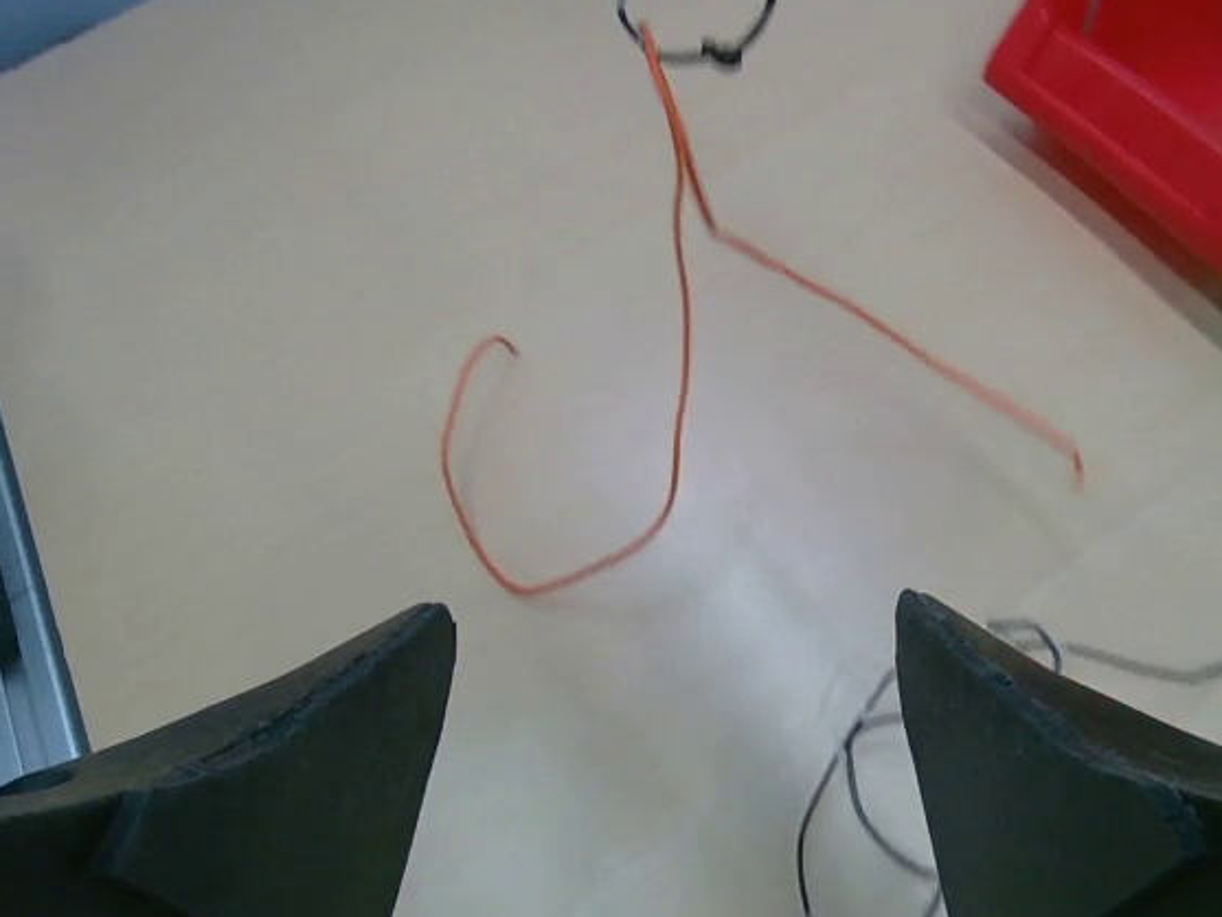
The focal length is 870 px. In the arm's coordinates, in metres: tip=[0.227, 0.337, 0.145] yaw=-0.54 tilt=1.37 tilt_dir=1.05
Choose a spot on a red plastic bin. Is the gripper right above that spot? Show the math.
Red plastic bin: pixel (1152, 93)
Where the gripper would land: (739, 765)
Error right in the image ≈ 0.147 m
Error up in the image ≈ 0.196 m
Image right, in the arm's axes = (cos(yaw), sin(yaw)) = (cos(-0.54), sin(-0.54)) = (0.858, -0.514)
Image up, in the arm's axes = (-sin(yaw), cos(yaw)) = (0.514, 0.858)
Move = error right * image right + error up * image up = 0.147 * (0.858, -0.514) + 0.196 * (0.514, 0.858) = (0.227, 0.093) m
Goal = tip + move = (0.227, 0.337) + (0.227, 0.093) = (0.454, 0.430) m
Length of the move = sqrt(0.227^2 + 0.093^2) = 0.245 m
Lined up (within 0.02 m)? 0.245 >= 0.02, so no
